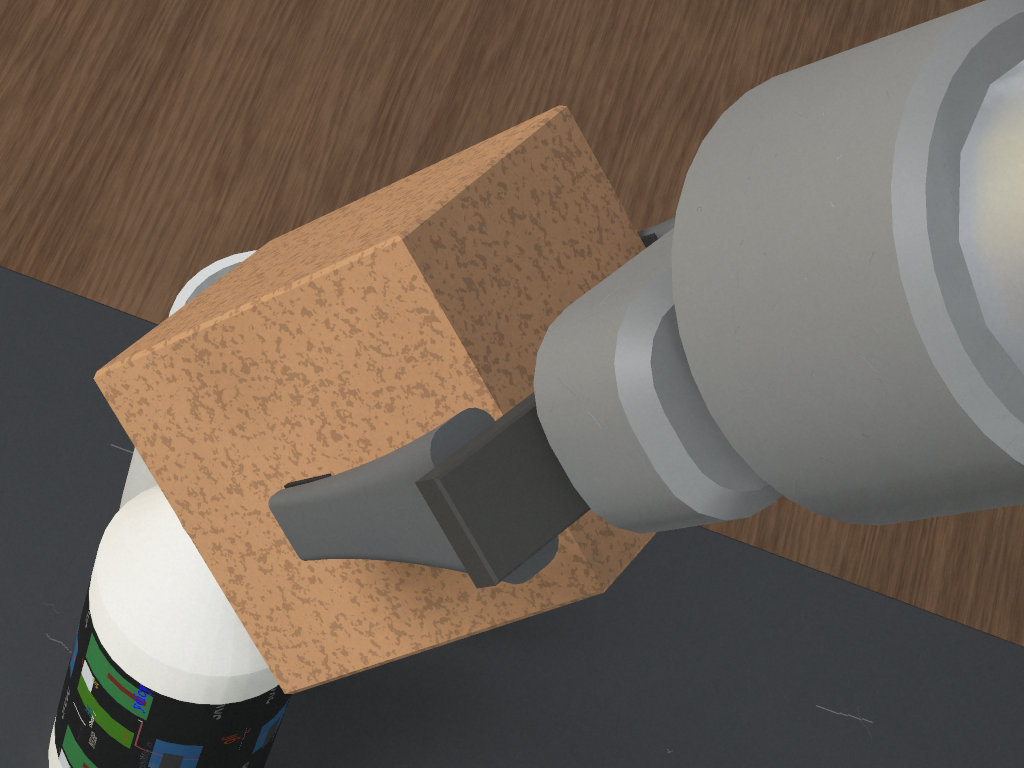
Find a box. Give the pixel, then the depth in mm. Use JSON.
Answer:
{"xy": [368, 381], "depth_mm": 466}

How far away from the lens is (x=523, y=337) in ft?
1.530

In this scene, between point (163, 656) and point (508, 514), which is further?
point (163, 656)

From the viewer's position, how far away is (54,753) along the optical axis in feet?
2.634

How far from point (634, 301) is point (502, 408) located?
6.9 centimetres

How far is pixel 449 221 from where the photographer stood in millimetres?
460

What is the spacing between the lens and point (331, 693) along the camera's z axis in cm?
85.0

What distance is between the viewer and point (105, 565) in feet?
2.397

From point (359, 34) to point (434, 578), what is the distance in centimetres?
168.8

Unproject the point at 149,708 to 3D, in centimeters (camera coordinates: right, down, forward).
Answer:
(-9.5, 8.5, 74.0)

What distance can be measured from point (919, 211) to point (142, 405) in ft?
0.607

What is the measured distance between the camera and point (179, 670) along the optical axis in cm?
72.2

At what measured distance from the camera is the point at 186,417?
1.603 feet

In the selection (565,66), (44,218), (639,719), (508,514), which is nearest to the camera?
(508,514)

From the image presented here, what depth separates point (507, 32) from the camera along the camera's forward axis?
2177 millimetres

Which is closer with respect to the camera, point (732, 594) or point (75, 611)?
point (75, 611)

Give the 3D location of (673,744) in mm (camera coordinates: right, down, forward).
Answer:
(50, 112, 870)

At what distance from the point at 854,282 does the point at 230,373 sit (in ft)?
0.503
